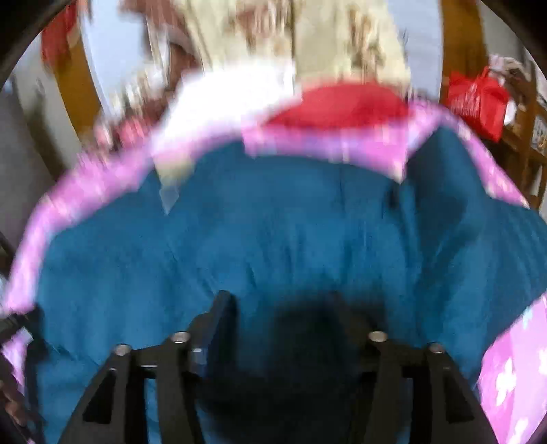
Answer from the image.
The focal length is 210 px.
Say the depth of pixel x=351, y=122. (Unit: millimeters) Return JSON.
Answer:
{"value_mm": 353}
Please tell me the depth of pixel x=419, y=138 as seen from the camera. (Unit: millimeters) Return JSON.
Answer:
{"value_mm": 333}
Please compute the straight-line distance between pixel x=97, y=282 and pixel x=160, y=313. (Unit: millimeters) Return JSON.
Answer:
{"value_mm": 116}
depth from camera for pixel x=160, y=313
(Unit: millimeters) Return JSON.
Answer:
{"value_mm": 153}
What's nearer the camera in this picture, pixel x=382, y=220 or pixel x=126, y=228? Return JSON.
Answer:
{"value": "pixel x=382, y=220"}
Could you tell me how far apart pixel x=370, y=388 and pixel x=351, y=122 really are, in millimeters? Return JSON.
Answer:
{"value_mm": 433}
Is pixel x=370, y=388 less than 100 mm out from the lens? Return JSON.
Answer:
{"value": true}
Tell me the distance between the camera and pixel x=97, y=282. (Unit: millimeters) Return JSON.
Answer:
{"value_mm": 180}
